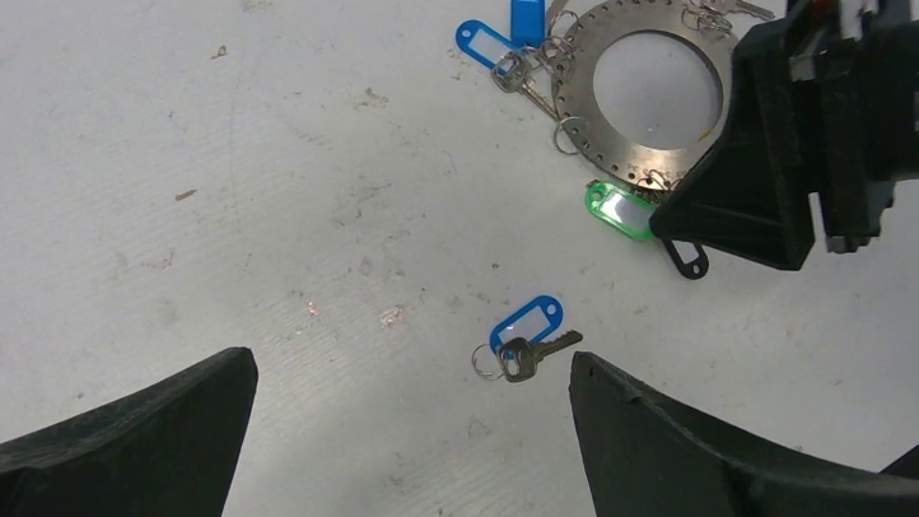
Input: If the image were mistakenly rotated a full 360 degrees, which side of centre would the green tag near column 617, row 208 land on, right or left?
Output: Right
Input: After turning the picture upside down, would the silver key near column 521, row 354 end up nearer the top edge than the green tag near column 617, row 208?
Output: Yes
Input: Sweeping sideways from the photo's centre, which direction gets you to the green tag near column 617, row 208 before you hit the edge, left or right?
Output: Right
